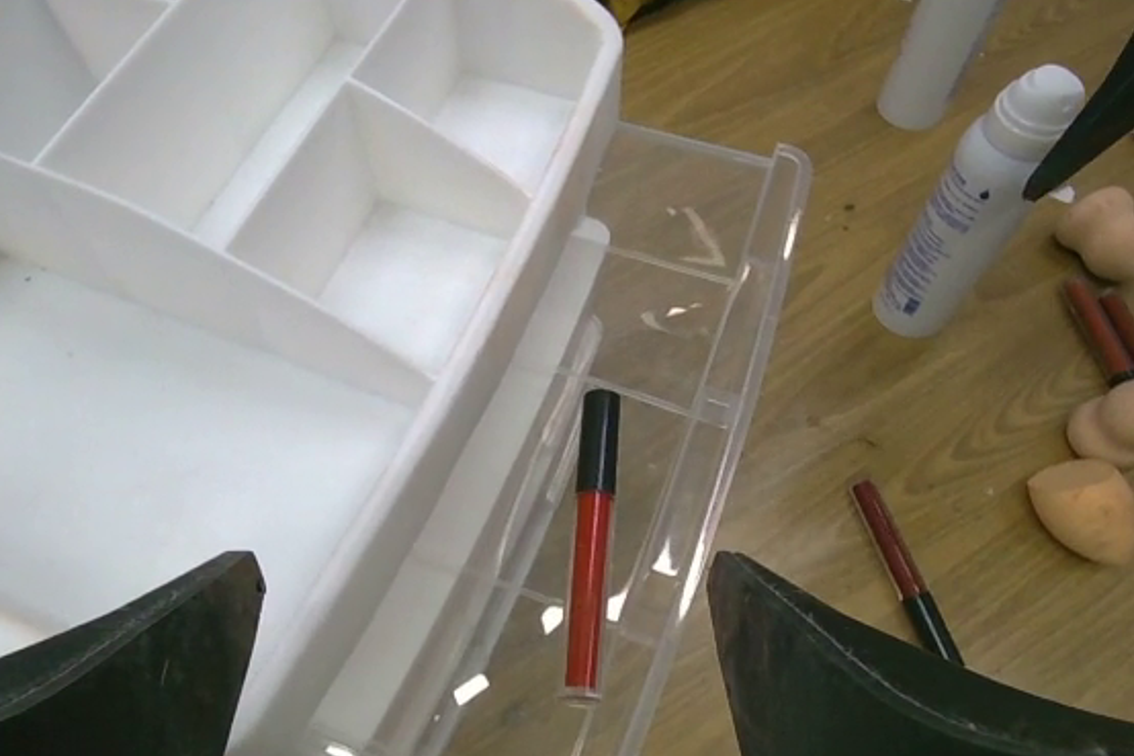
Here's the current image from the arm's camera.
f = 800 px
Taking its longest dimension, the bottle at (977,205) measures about 15.2 centimeters.
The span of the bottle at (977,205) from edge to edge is 4.0 centimeters.
